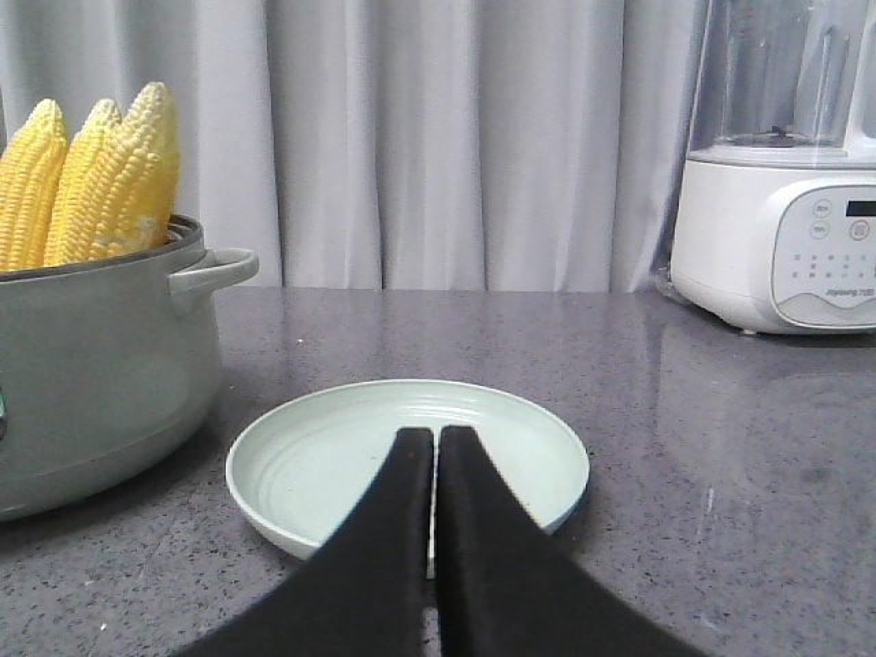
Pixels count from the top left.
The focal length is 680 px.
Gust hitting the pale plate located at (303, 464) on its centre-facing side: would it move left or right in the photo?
left
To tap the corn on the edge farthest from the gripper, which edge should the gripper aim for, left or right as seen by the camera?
left
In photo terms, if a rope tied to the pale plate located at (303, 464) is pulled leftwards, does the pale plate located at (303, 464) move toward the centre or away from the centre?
away from the centre
